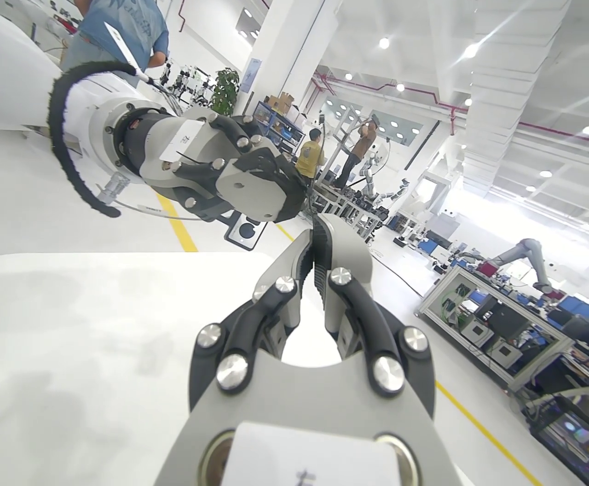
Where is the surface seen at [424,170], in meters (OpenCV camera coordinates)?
(3.335, -1.692, 6.039)

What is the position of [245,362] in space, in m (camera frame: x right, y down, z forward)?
(-0.019, 0.039, 0.059)

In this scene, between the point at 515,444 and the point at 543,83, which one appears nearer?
the point at 515,444

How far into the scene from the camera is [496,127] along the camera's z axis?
4.112 m

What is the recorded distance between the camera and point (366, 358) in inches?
2.44

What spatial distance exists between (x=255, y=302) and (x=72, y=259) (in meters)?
0.517

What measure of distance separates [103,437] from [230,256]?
1.487ft

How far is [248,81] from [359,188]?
3.393 meters

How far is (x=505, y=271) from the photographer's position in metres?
3.126

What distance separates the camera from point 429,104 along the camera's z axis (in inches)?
214.33

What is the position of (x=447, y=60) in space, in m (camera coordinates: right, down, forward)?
(2.549, -3.159, 3.879)

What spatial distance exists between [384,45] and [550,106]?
133.90 inches

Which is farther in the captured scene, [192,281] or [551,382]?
[551,382]

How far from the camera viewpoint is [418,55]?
14.427 feet

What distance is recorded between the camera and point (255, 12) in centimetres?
558.9

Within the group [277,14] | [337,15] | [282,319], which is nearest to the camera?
[282,319]

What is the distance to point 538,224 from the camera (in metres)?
5.247

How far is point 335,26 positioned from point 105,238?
5767 millimetres

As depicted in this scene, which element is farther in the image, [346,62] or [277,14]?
[346,62]

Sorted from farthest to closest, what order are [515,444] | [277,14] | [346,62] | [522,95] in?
1. [346,62]
2. [277,14]
3. [522,95]
4. [515,444]

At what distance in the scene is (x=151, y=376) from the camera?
29.8cm

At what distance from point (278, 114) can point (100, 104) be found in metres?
5.142

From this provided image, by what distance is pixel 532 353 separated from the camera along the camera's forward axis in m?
2.314
